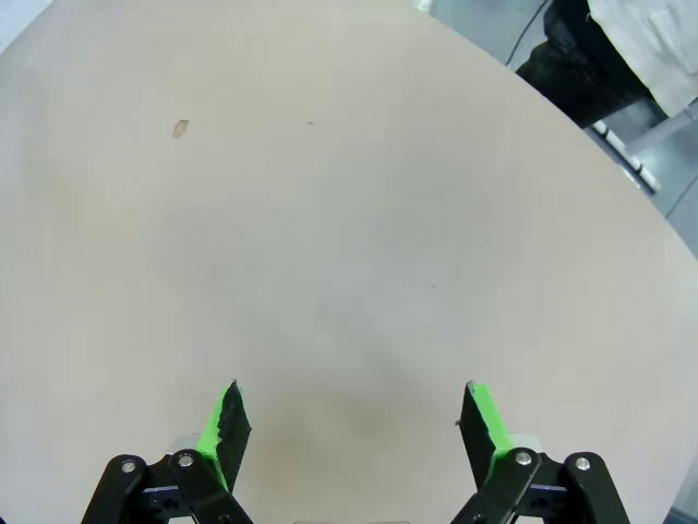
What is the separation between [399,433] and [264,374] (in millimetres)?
96

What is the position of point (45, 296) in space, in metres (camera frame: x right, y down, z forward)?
(-0.220, 0.013, 0.224)

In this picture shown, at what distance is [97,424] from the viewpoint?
0.708 feet

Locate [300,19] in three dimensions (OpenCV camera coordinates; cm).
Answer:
(-4.4, -22.4, 29.0)

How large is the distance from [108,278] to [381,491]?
23.2cm

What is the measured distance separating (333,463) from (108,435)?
0.153 meters

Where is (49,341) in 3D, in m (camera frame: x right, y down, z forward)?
(-0.213, 0.045, 0.219)

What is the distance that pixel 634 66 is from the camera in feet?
1.403

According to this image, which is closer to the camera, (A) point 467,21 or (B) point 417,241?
(B) point 417,241

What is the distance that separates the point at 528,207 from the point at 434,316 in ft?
0.390

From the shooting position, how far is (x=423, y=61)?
0.978 feet

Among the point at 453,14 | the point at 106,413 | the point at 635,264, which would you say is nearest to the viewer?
the point at 106,413

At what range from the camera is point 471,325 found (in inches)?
10.40

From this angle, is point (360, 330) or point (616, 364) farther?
point (616, 364)

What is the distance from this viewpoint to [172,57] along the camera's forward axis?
26.9 centimetres

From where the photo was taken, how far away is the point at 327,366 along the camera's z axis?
24.6 centimetres

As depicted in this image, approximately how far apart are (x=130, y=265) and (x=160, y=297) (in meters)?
0.032

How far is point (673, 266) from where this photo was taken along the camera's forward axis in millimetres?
307

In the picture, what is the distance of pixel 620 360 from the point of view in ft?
0.915

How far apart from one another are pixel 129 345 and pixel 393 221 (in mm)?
197

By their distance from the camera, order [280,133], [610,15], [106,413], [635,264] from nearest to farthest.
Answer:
[106,413] < [280,133] < [635,264] < [610,15]

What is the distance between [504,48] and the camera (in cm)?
138.1
